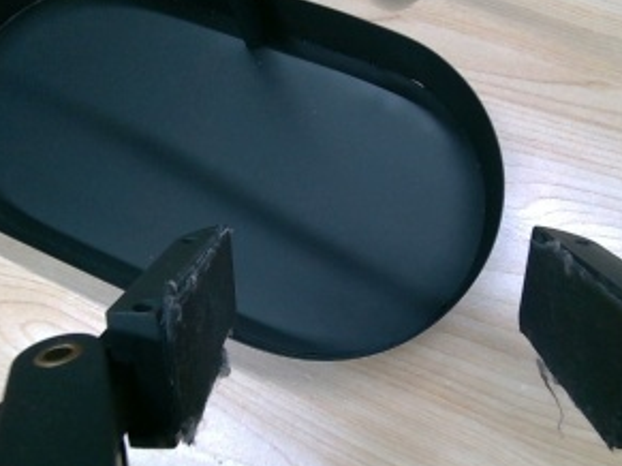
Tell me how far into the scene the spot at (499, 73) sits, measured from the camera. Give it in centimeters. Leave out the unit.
23.5
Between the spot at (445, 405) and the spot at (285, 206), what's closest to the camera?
spot at (445, 405)
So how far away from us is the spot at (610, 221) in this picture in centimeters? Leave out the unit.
20.8
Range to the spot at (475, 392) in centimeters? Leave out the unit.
19.7
